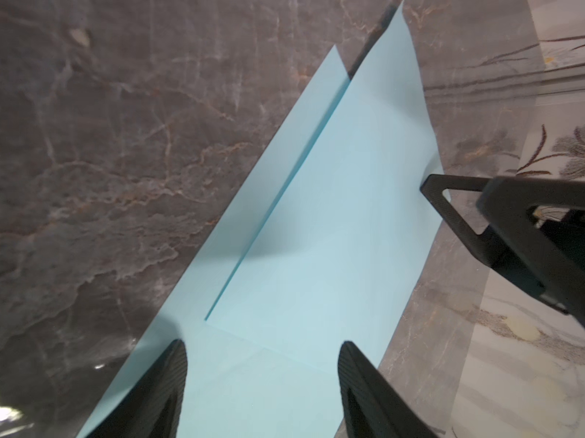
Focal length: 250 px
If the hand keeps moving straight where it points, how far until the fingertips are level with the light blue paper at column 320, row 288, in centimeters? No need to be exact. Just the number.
5
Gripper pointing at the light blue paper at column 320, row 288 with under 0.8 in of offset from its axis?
No.
